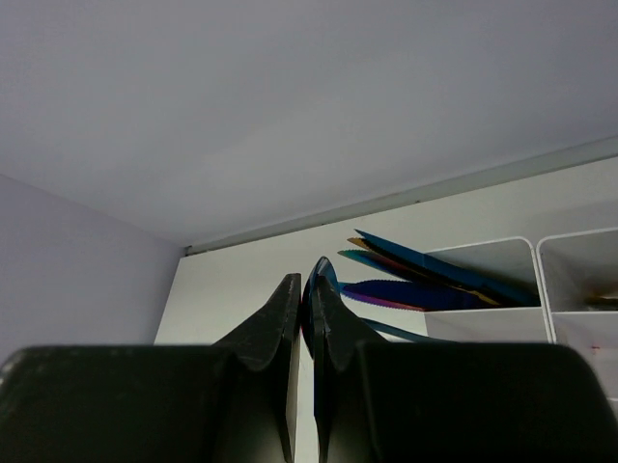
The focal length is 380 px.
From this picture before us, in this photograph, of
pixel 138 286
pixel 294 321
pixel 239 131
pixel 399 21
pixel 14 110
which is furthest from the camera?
pixel 138 286

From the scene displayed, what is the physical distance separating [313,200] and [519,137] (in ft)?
1.08

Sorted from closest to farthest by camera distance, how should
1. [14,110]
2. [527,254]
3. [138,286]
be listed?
[527,254] < [14,110] < [138,286]

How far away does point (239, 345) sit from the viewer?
7.9cm

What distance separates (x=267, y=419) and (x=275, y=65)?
393 mm

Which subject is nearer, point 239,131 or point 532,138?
point 532,138

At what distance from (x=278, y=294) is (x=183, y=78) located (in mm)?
407

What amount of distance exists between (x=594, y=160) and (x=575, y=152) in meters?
0.02

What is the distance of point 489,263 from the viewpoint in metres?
0.32

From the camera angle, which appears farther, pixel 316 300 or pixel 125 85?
pixel 125 85

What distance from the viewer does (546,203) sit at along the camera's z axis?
1.325ft

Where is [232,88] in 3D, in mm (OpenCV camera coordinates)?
(-86, -167, 446)

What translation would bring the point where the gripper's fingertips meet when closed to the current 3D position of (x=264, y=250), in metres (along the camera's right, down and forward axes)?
(-0.082, 0.019, 0.600)

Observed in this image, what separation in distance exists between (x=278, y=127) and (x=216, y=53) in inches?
4.91

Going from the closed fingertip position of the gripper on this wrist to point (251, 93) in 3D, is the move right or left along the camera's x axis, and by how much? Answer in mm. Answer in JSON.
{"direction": "left", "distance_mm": 64}

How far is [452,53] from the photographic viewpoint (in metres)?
0.35

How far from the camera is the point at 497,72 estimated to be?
0.35 meters

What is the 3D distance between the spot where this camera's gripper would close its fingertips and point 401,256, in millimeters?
187

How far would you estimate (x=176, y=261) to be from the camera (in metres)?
1.05

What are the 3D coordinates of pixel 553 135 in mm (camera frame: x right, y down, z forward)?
(272, -103, 412)

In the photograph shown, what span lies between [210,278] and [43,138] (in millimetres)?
414

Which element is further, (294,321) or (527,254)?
(527,254)

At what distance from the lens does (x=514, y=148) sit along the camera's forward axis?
442 millimetres

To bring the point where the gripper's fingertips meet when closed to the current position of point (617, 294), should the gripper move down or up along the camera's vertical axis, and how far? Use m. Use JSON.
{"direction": "down", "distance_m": 0.034}

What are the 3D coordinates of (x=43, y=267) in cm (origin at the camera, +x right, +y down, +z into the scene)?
(-57.7, 8.3, 83.0)

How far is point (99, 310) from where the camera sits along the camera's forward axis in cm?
89.5

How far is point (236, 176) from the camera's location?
0.64 metres
